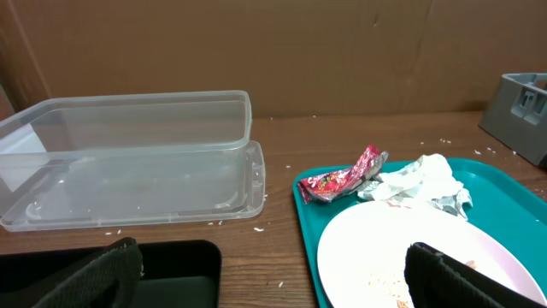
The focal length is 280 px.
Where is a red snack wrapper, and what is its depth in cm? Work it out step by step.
Location: (323, 187)
Edge pixels: (303, 198), (387, 155)
Size in pixels = √((387 − 303)² + (198 − 155)²) = 94 px
Actual size ≈ 13.3 cm
Depth = focal length × actual size ÷ size in pixels = 280 × 13.3 ÷ 94 = 39.6 cm
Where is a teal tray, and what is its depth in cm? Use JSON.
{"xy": [508, 214], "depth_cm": 34.4}
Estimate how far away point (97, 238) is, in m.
0.319
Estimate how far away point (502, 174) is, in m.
0.390
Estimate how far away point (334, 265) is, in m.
0.267
